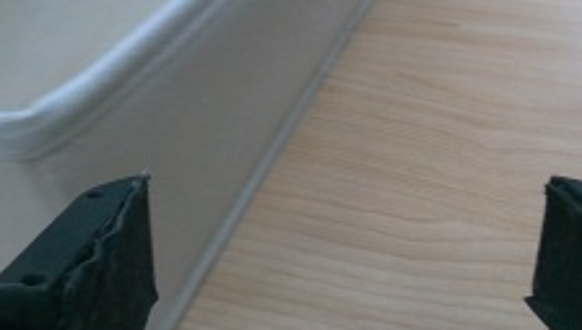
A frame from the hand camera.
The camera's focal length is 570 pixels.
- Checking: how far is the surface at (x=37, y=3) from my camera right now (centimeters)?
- It's about 23.6cm away.
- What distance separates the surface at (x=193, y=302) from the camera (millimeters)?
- The surface at (x=193, y=302) sits about 202mm away.
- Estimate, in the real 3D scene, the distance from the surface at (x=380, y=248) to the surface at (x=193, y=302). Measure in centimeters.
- About 7.3cm apart.
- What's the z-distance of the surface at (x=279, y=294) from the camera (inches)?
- Close to 8.0in.
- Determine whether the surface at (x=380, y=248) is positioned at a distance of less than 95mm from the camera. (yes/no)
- No.
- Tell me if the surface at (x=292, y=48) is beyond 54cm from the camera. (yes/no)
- No.
